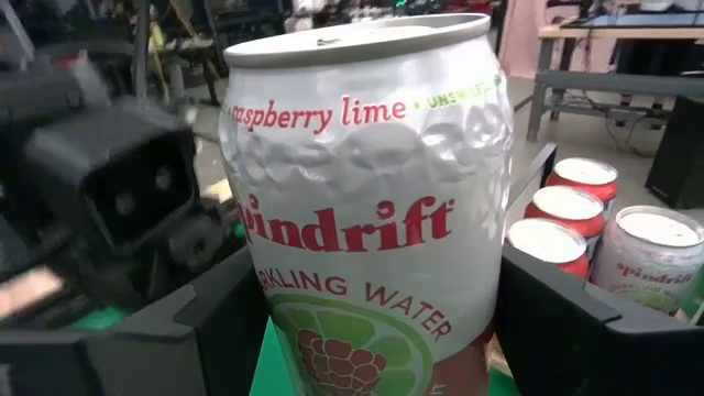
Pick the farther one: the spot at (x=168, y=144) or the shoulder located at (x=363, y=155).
The spot at (x=168, y=144).
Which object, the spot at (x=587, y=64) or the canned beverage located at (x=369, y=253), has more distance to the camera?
The spot at (x=587, y=64).
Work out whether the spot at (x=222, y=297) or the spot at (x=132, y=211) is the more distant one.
The spot at (x=132, y=211).
